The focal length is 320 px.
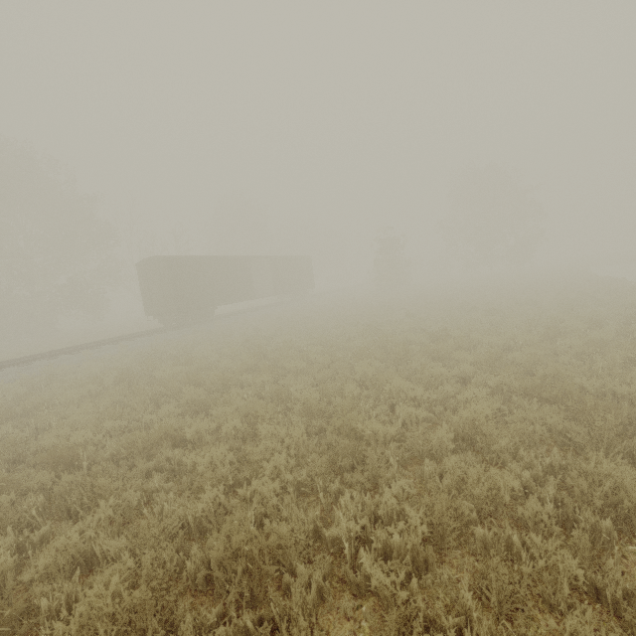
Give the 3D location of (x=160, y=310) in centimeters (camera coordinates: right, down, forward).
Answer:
(-1067, -51, 2155)

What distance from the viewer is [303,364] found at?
9.70 meters

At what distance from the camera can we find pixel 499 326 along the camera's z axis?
40.9ft

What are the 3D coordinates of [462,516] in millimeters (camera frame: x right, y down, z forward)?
(1547, 2121, 3402)

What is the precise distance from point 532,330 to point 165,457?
39.4 ft

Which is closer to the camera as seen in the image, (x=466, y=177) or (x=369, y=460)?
(x=369, y=460)

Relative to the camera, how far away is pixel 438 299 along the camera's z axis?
21719mm

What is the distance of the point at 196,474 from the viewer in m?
5.14

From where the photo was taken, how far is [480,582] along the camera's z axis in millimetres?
2764

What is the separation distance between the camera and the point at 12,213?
29.7m

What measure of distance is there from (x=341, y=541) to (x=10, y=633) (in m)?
3.14

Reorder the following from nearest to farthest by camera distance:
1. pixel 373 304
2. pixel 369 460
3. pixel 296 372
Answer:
1. pixel 369 460
2. pixel 296 372
3. pixel 373 304

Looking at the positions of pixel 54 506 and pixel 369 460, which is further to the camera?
pixel 54 506

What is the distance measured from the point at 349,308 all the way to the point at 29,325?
29.2 m

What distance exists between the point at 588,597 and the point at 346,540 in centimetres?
220

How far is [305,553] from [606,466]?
3.55 m

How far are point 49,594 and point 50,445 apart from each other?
4.37 metres

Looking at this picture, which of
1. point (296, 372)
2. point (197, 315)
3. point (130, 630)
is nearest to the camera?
point (130, 630)

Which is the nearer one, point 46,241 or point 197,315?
point 197,315

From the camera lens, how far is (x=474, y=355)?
27.2 ft

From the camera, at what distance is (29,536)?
4086mm

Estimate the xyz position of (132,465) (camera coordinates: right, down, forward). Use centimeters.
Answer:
(-345, 274, 591)

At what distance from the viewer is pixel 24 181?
90.8ft
